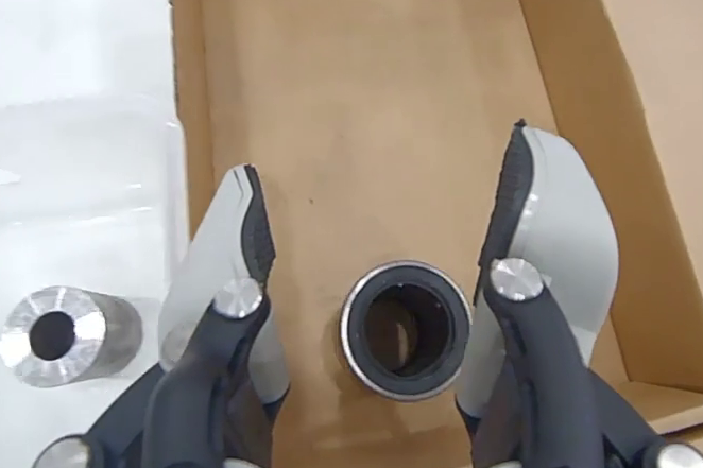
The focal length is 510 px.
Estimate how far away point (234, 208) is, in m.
0.108
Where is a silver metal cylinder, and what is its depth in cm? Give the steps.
Location: (61, 334)
Opposite edges: (70, 287), (70, 382)
Apparent size = 382 − 287 = 95 px
True size ≈ 3.6 cm
Distance from the camera = focal length × true size ÷ apparent size = 510 × 3.6 ÷ 95 = 19.3 cm
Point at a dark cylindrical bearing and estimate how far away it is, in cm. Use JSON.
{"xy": [406, 318], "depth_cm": 24.1}
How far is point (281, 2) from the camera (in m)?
0.306
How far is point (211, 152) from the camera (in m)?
0.272
